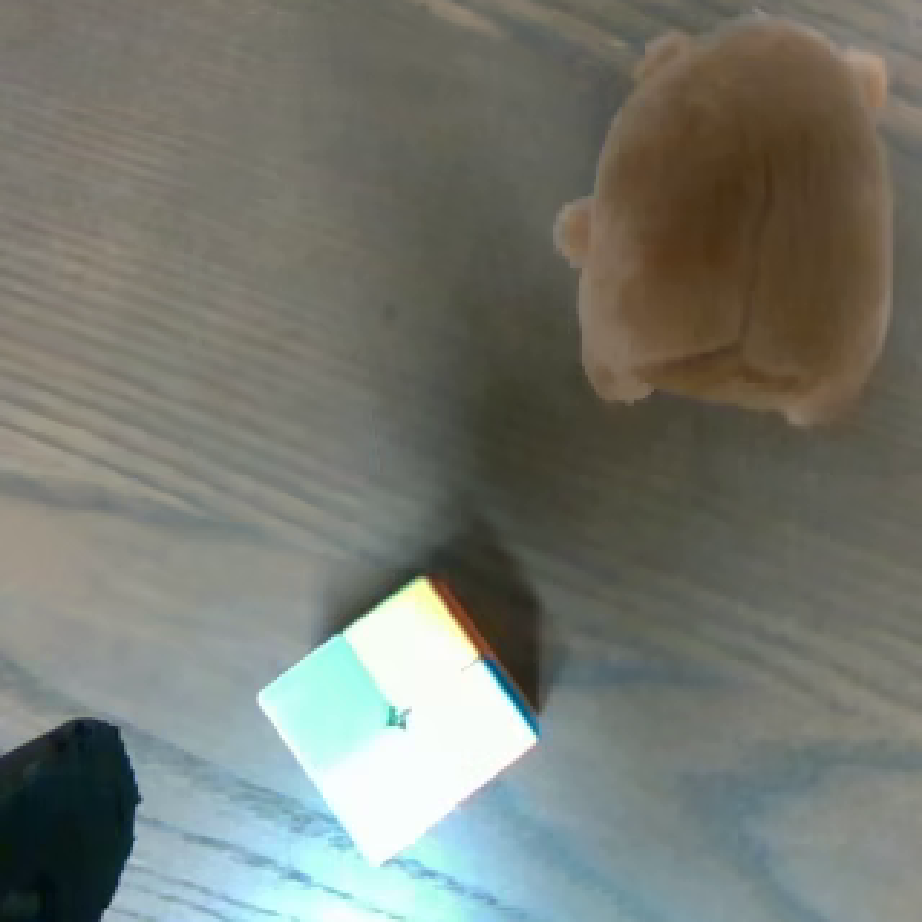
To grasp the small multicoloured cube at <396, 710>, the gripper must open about 0.050 metres.
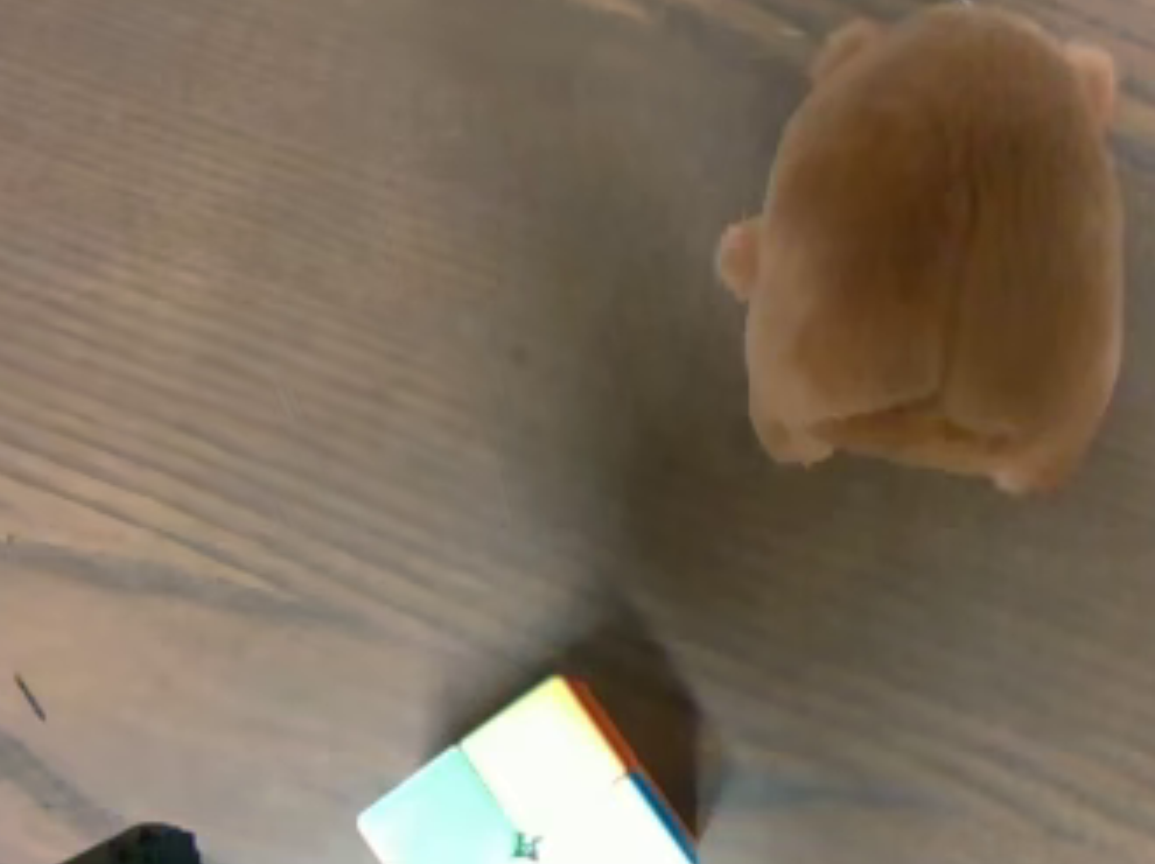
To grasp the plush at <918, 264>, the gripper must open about 0.097 metres.
